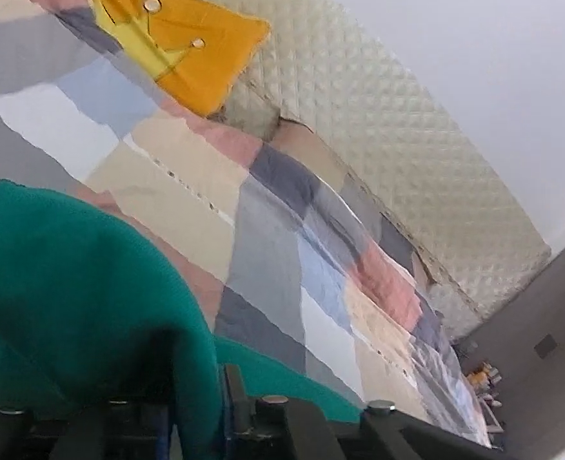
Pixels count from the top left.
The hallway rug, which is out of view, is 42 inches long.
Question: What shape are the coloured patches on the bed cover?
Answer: The patches are four-sided, like squares or rectangles.

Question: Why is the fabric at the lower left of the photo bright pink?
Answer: It isn't pink; it's green.

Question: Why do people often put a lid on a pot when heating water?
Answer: A lid keeps the heat in, so the water boils sooner.

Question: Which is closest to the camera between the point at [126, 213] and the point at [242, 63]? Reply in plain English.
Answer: Should be the point at [126, 213].

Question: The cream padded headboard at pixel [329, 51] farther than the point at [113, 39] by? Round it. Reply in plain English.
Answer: Roughly 33 centimeters farther from the camera.

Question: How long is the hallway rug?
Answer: The hallway rug is 42 inches long.

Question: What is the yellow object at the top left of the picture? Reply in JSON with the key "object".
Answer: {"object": "cushion"}

